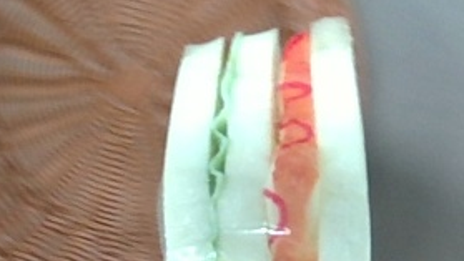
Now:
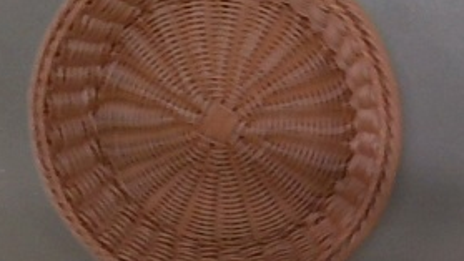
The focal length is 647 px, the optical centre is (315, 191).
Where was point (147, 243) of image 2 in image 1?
[29, 228]
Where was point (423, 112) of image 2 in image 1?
[396, 96]
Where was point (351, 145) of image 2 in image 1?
hidden
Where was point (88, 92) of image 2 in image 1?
out of view
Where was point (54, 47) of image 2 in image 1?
out of view
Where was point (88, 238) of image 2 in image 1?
out of view
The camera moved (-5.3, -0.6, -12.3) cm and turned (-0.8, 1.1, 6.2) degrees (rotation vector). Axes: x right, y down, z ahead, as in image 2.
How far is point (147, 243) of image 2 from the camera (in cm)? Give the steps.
In image 1: (29, 228)
Lens distortion: small
With the camera's turn undone = (29, 228) rotated by (0.8, -1.1, -6.2) degrees = (20, 251)
Shift in x = 20 - 147 = -127 px
Pixels from centre = 20 - 315 = -295 px
Depth = (focal length * move right - pixels from centre * move ahead) / shift = (647 * (-5.3) - (-295) * (-12.3)) / (-127) = (-3429.1 - 3628.5) / (-127) = -7057.6 / (-127) = 55.6 cm
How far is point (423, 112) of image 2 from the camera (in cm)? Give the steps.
In image 1: (396, 96)
Lens distortion: small
With the camera's turn undone = (396, 96) rotated by (0.8, -1.1, -6.2) degrees = (372, 79)
Shift in x = 372 - 423 = -51 px
Pixels from centre = 372 - 315 = 57 px
Depth = (focal length * move right - pixels from centre * move ahead) / shift = (647 * (-5.3) - 57 * (-12.3)) / (-51) = (-3429.1 - (-701.1)) / (-51) = -2728 / (-51) = 53.5 cm
